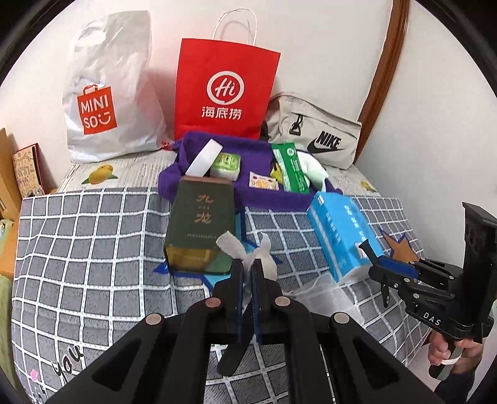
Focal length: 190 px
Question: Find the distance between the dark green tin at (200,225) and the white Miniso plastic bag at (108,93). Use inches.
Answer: about 12.0 in

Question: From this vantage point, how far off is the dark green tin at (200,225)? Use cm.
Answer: about 20.6 cm

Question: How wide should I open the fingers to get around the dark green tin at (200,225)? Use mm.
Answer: about 76 mm

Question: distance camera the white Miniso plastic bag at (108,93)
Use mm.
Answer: about 224 mm

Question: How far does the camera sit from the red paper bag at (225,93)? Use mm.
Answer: about 374 mm

